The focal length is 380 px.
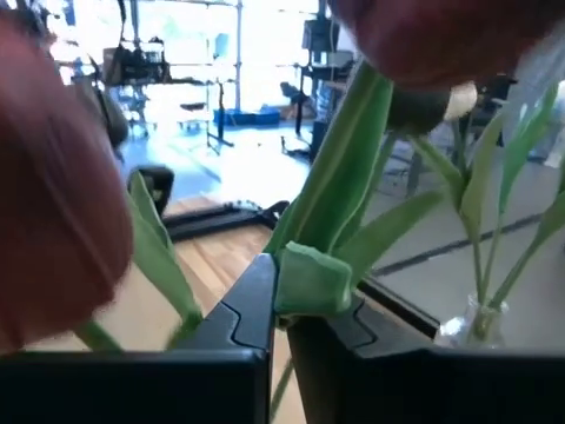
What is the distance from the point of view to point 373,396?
0.052 m

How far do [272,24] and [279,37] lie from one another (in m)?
0.174

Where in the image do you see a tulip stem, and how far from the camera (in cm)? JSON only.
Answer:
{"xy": [328, 201], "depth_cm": 11.1}

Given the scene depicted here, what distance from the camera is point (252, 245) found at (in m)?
0.654

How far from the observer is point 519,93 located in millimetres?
4520

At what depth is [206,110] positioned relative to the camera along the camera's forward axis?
4.806 metres

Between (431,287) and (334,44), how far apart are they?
2.841 m

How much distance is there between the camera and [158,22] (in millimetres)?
4177

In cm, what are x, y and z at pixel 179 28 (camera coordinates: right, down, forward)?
(-119.2, -211.9, 428.7)

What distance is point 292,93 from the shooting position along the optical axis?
16.150 ft

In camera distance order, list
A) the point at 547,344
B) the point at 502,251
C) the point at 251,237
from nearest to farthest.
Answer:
1. the point at 251,237
2. the point at 547,344
3. the point at 502,251

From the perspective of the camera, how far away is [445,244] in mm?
2609

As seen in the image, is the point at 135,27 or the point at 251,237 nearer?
the point at 251,237

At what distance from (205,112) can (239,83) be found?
22.48 inches

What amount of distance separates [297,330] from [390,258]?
2385 millimetres

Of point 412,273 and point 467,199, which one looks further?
point 412,273

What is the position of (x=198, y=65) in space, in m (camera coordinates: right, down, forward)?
(-1.020, -1.773, 4.518)

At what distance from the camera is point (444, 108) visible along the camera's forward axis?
155mm
